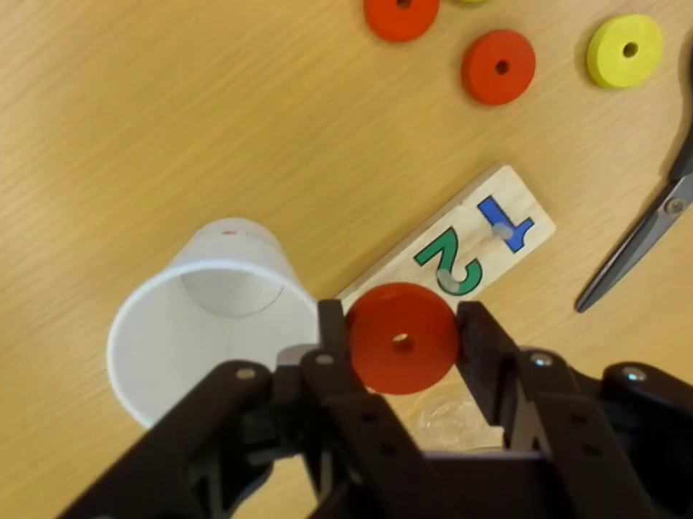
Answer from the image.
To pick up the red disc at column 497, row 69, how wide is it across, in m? 0.038
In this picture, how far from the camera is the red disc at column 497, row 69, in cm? 27.8
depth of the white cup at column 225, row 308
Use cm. 31.9
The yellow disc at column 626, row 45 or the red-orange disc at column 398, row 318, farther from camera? yellow disc
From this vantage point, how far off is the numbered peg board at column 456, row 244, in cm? 30.6
